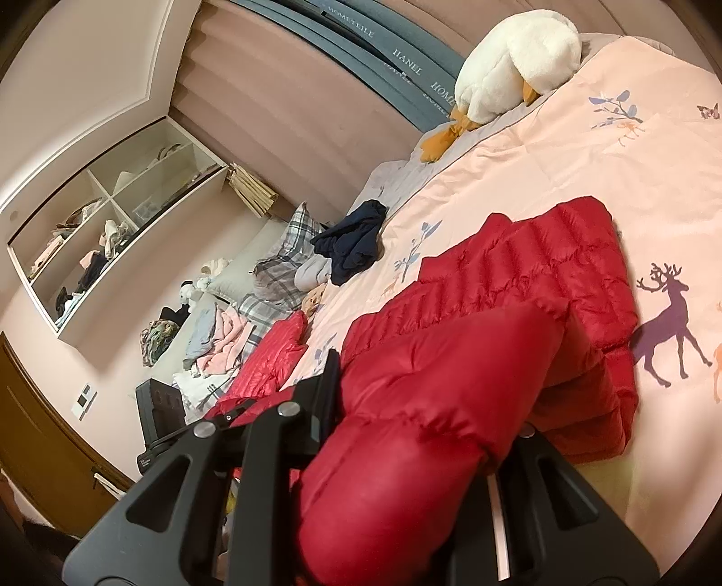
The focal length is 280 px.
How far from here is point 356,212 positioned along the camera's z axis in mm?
918

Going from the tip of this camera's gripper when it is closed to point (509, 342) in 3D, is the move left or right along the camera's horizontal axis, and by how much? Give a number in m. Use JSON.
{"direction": "right", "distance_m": 0.042}

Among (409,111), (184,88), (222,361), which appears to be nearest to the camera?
(222,361)

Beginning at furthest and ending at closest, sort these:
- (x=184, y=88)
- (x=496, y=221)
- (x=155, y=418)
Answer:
(x=184, y=88) > (x=496, y=221) > (x=155, y=418)

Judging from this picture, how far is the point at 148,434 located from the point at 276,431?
0.833ft

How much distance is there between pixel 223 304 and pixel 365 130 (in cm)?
126.2

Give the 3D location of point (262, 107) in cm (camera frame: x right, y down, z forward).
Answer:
(-61.9, -110.4, 136.6)

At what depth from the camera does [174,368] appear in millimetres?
1050

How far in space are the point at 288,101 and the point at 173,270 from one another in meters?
1.266

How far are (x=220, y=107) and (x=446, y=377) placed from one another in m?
2.083

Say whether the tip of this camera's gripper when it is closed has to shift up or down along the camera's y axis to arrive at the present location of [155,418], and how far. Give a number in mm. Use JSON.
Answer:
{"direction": "down", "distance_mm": 101}

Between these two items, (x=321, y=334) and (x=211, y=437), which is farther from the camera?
(x=321, y=334)

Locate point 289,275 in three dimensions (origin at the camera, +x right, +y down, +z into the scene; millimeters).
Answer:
(-358, -54, 1322)

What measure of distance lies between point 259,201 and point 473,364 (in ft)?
6.317

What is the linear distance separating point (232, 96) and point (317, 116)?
0.647 m

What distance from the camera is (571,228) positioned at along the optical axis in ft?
0.613

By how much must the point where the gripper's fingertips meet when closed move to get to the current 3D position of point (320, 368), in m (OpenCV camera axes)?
(-0.106, 0.168, 0.534)

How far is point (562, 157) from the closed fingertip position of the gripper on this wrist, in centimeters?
48.6

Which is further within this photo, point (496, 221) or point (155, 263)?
point (155, 263)

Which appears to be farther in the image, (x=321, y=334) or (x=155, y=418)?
(x=321, y=334)

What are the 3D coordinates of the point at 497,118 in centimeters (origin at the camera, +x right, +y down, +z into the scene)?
(37.7, -47.0, 60.4)

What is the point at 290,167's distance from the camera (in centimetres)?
165.9

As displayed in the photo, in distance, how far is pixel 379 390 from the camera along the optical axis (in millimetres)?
80

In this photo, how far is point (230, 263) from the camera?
1581mm

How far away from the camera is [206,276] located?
60.94 inches

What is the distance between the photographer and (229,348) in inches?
41.15

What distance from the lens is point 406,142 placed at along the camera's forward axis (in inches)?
52.10
